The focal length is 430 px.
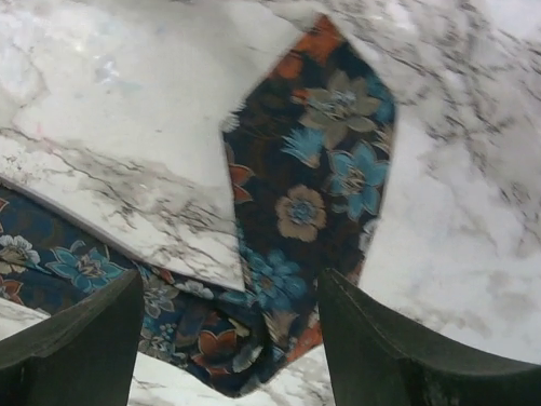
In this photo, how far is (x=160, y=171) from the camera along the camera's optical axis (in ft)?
0.695

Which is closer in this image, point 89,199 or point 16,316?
point 89,199

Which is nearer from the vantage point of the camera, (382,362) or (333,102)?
(382,362)

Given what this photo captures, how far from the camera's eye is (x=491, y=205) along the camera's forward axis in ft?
0.731

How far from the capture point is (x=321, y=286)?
0.134m

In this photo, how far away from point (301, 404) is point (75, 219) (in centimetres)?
20.3

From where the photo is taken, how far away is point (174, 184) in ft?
0.706

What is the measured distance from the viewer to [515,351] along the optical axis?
0.275 metres

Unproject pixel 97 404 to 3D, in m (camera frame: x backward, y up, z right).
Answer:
(-0.094, -0.047, -0.040)

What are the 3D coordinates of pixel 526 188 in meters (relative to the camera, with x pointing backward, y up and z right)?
(-0.218, 0.007, 0.128)

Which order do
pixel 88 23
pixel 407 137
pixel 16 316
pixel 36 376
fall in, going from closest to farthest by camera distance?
pixel 36 376 < pixel 88 23 < pixel 407 137 < pixel 16 316

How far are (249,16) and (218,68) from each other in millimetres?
25

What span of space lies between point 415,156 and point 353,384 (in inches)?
5.57

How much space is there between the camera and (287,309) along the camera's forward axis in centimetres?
20.0

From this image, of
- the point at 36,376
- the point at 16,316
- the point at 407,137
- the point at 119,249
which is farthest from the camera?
the point at 16,316

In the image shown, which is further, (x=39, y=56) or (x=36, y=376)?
(x=39, y=56)

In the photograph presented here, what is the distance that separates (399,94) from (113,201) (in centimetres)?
15.0

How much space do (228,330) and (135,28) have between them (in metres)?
0.171

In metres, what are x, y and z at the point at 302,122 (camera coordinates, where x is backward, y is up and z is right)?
(-0.186, 0.035, 0.014)

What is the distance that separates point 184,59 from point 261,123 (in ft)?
0.148

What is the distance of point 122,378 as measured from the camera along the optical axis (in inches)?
4.43

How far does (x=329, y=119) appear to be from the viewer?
0.187 metres

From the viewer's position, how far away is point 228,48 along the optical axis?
184 millimetres
